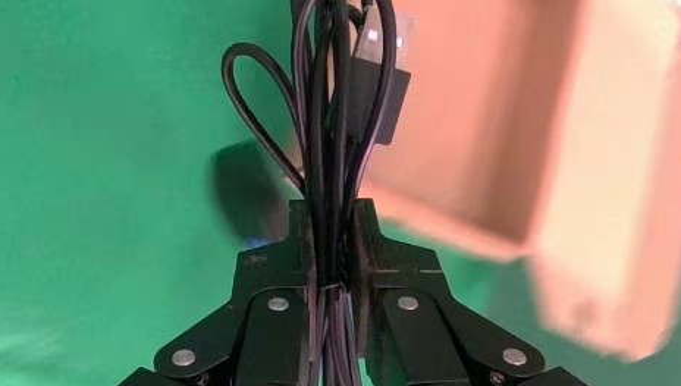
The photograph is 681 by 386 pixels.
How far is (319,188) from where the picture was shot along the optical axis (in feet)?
0.473

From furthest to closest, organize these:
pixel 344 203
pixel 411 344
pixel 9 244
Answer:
pixel 9 244
pixel 344 203
pixel 411 344

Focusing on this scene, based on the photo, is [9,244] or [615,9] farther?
[615,9]

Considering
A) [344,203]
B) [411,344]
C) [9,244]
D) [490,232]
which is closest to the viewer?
[411,344]

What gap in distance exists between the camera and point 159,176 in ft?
1.312

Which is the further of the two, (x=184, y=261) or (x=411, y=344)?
(x=184, y=261)

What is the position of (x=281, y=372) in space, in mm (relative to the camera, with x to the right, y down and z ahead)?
(-9, 27, 94)

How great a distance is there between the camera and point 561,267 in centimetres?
52.6

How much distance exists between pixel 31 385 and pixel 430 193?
30.0 cm

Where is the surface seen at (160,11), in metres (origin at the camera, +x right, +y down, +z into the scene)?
(-0.116, -0.117, 0.408)

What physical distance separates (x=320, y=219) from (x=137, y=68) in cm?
29.5

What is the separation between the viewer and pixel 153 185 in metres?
0.398

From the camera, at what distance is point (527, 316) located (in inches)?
20.60

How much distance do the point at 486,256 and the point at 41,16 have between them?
14.00 inches

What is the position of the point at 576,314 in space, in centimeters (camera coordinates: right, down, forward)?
(19.6, 10.3, 54.6)

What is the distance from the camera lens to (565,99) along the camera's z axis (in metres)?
0.498

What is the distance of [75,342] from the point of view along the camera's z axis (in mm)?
371

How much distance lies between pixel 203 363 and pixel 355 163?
0.064 meters

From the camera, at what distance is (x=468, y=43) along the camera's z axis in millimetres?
509

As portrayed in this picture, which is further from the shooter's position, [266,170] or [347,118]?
[266,170]

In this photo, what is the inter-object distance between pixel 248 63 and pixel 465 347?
0.354 m

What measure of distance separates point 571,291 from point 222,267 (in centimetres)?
30.4

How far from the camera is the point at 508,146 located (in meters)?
0.513
